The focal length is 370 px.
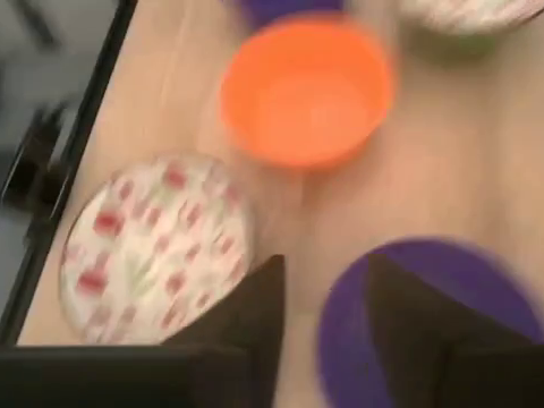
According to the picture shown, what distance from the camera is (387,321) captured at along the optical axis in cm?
8.7

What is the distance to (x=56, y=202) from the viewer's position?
29.5cm

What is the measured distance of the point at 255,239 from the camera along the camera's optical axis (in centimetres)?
26.0

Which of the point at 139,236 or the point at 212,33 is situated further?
the point at 212,33

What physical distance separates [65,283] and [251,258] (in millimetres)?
111

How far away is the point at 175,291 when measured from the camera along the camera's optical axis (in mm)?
240

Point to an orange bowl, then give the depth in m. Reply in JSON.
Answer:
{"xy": [307, 91], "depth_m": 0.294}

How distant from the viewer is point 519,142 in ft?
0.82

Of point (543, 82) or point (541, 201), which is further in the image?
point (543, 82)

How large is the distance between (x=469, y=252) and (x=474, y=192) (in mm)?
78

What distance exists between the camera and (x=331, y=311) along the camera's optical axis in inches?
7.57

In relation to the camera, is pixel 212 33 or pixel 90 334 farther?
pixel 212 33

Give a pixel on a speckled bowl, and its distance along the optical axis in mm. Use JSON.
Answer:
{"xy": [154, 249], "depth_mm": 251}

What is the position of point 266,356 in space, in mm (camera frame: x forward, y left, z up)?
(75, 1, -31)

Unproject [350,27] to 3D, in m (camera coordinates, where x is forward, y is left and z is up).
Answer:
(0.252, -0.055, 0.122)

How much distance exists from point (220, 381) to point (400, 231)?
224 millimetres

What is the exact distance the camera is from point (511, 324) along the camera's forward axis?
0.17 metres

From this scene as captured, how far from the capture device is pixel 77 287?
0.22 m

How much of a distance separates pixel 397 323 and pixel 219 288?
169mm
